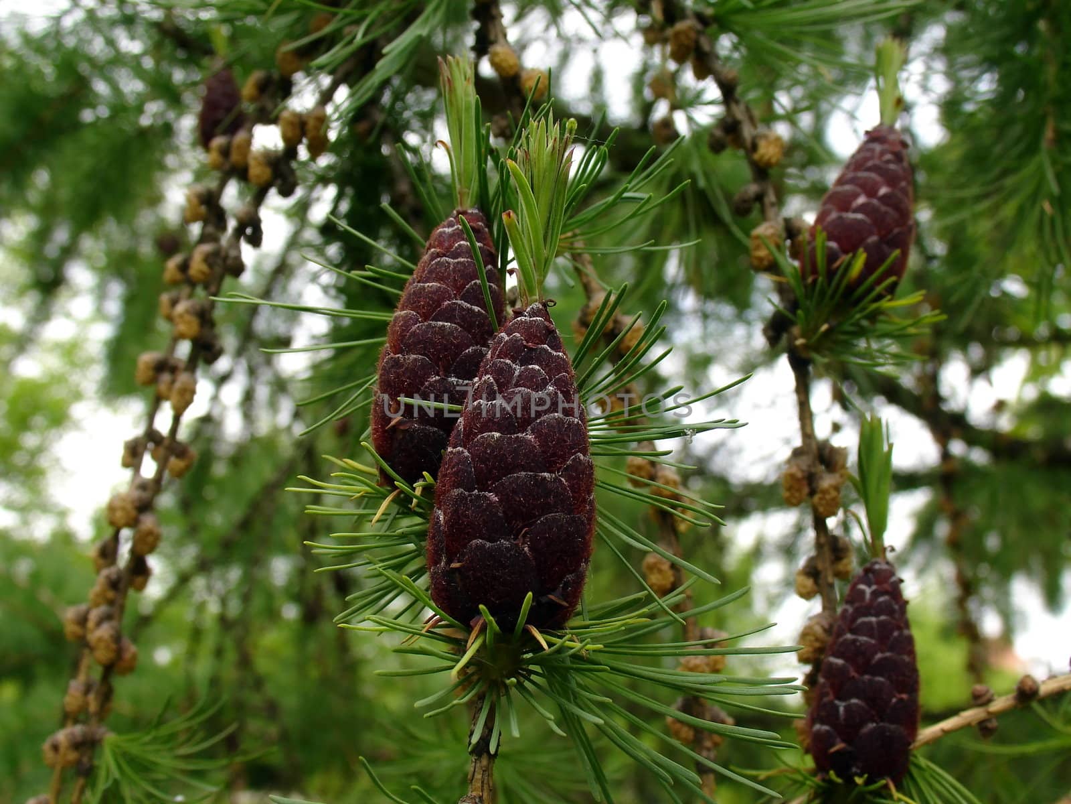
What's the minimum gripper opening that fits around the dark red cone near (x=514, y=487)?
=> 1.6 cm.
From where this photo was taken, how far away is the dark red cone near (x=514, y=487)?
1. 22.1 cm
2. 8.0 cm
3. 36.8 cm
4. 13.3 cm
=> 4
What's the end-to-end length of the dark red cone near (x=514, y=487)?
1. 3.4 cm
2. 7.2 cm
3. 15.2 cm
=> 1
